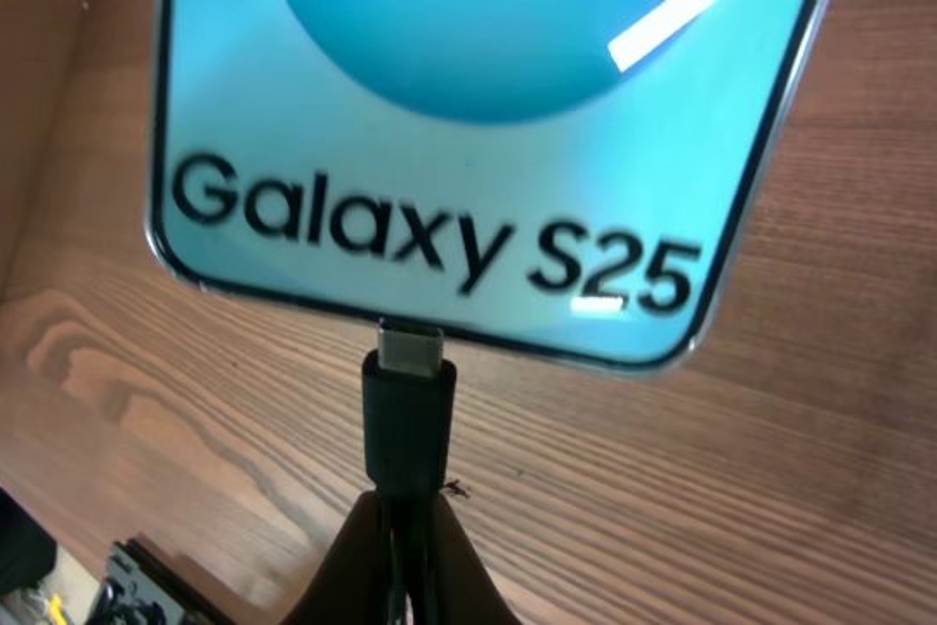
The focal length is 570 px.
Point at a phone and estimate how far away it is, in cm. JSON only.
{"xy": [469, 165], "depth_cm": 6.2}
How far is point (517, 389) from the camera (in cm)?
33.6
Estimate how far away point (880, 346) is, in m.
0.250
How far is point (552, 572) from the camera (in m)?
0.308
